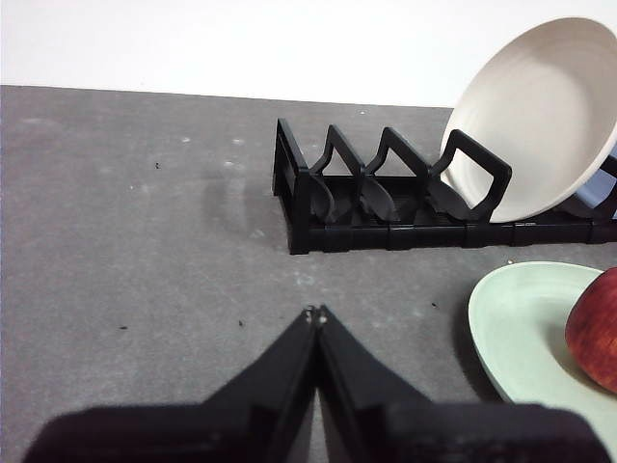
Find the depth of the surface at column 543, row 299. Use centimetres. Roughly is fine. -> 35
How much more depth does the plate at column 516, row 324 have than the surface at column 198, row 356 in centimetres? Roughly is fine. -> 5
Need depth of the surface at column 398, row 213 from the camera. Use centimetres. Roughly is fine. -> 42
